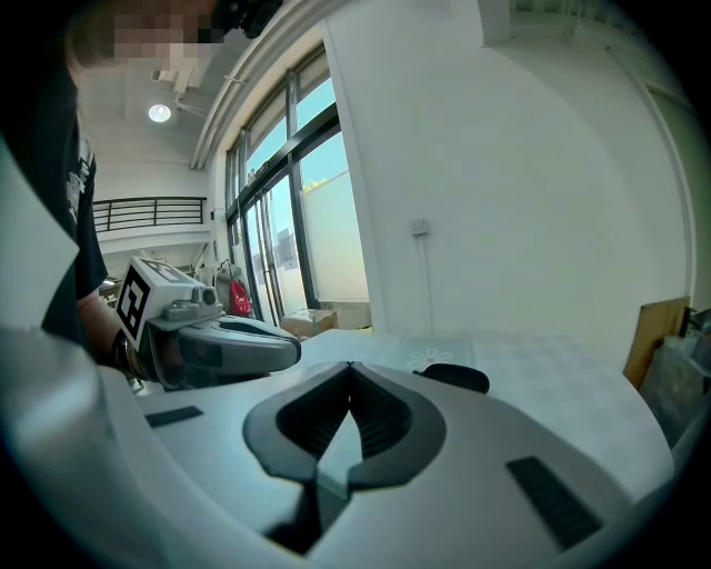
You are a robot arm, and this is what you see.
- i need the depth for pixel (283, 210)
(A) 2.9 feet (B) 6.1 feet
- B
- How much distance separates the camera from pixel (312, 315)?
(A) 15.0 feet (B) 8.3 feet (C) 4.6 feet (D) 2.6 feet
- C
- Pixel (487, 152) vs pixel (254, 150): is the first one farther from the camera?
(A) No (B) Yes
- A
